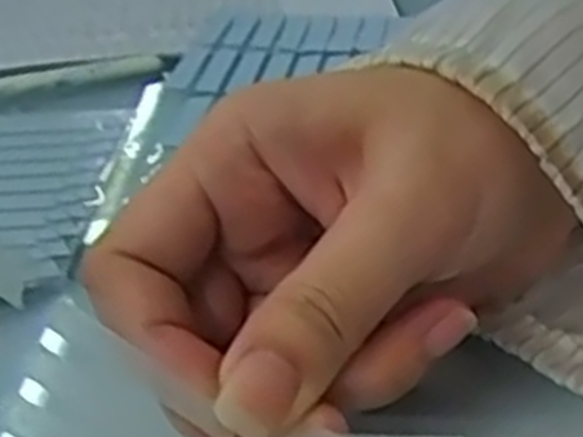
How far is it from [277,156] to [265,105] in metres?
0.012

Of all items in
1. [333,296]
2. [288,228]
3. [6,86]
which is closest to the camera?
[333,296]

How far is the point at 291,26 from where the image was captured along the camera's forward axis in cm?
46.9

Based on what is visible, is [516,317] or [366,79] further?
[516,317]

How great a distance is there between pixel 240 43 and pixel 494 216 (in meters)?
0.254

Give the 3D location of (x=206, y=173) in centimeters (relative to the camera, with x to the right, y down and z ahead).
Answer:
(-1.7, -0.9, 22.3)

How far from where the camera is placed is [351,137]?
0.222 meters

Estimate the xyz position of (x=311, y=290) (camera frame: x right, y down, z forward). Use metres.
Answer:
(0.004, 0.014, 0.212)

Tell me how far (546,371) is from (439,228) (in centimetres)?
5.6

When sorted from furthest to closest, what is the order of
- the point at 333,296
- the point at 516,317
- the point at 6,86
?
the point at 6,86 → the point at 516,317 → the point at 333,296

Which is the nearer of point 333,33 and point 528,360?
point 528,360

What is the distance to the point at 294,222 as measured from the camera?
0.232m

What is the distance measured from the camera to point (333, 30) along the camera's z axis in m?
0.463

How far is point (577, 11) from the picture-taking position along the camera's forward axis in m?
0.238

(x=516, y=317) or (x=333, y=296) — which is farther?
(x=516, y=317)

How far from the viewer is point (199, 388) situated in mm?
202

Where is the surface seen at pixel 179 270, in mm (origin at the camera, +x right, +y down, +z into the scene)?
(-23, 11, 226)

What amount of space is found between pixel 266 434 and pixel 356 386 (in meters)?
0.027

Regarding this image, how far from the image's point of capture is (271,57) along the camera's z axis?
17.46 inches

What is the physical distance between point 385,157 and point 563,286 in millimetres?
85

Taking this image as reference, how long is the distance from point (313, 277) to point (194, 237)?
0.029 m

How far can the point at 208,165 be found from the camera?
224 millimetres

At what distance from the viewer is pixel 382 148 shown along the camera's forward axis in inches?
8.56
